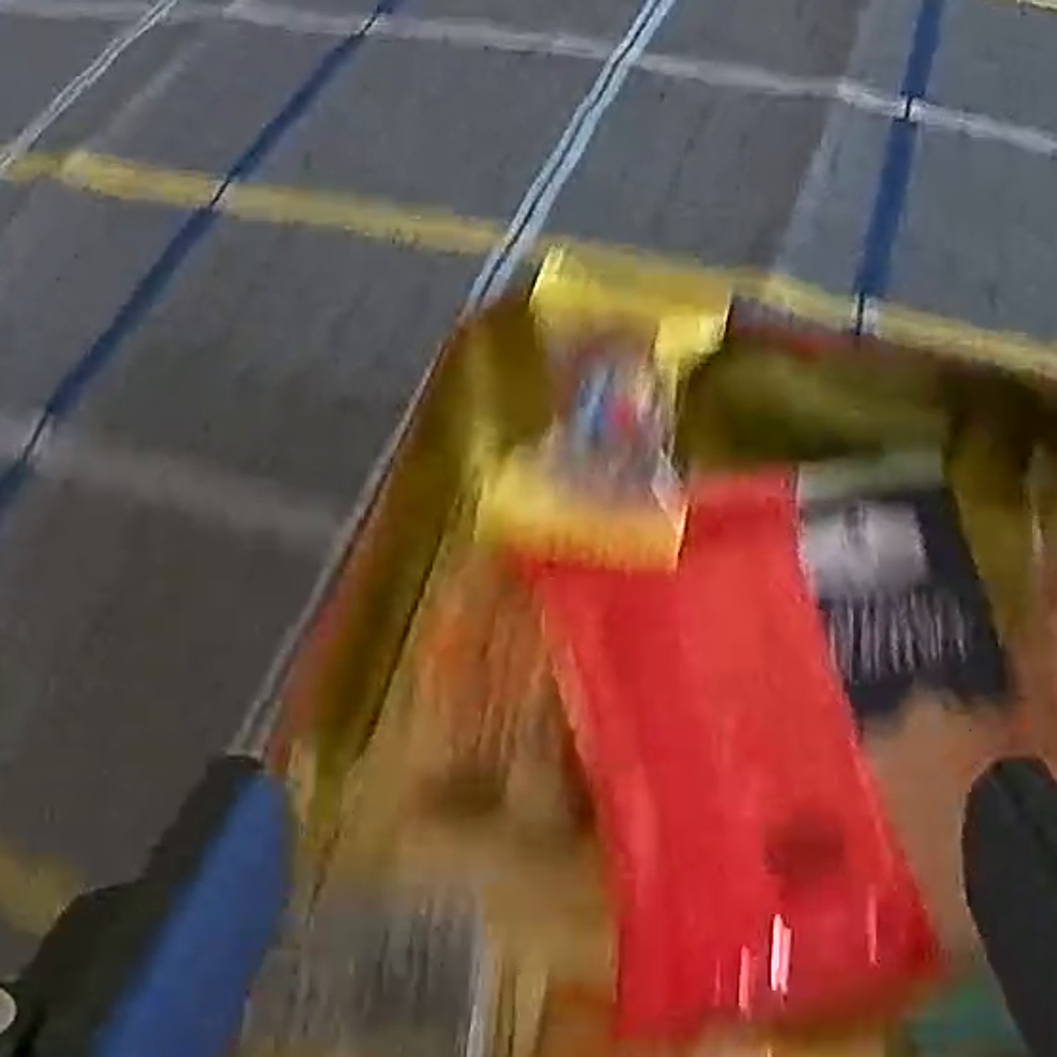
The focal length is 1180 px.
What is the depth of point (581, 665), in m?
0.220
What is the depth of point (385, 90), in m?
0.397
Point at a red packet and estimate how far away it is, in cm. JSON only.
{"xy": [768, 901], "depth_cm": 19.2}
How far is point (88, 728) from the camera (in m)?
0.245
